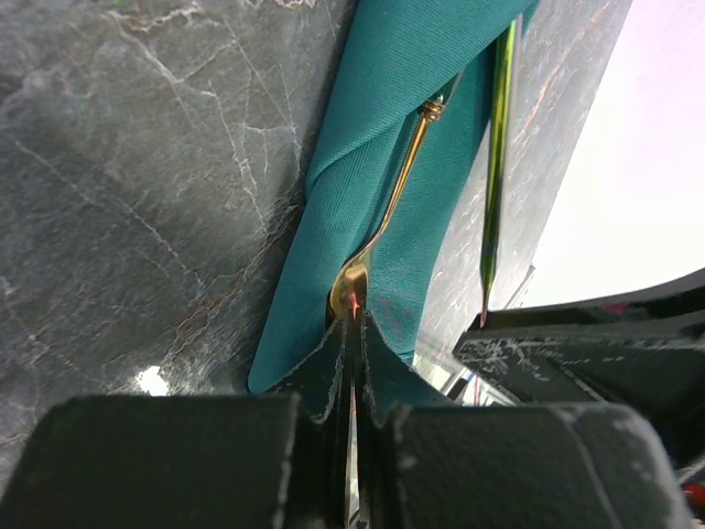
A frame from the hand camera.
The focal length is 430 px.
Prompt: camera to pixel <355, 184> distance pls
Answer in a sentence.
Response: Pixel <355, 184> lies at roughly 0.120 metres from the camera.

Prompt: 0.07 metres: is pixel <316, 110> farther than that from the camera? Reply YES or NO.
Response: YES

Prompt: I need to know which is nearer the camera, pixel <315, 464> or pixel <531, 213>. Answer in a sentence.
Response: Of pixel <315, 464> and pixel <531, 213>, the lower depth value goes to pixel <315, 464>.

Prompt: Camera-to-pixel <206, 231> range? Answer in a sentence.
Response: Along the camera's viewing axis, pixel <206, 231> is 0.097 metres out.

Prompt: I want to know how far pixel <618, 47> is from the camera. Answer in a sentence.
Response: From the viewpoint of this photo, pixel <618, 47> is 0.386 metres away.

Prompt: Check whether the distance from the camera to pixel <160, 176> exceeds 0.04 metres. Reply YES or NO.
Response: YES

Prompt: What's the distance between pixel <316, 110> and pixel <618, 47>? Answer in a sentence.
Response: Measured point to point, pixel <316, 110> and pixel <618, 47> are 0.404 metres apart.

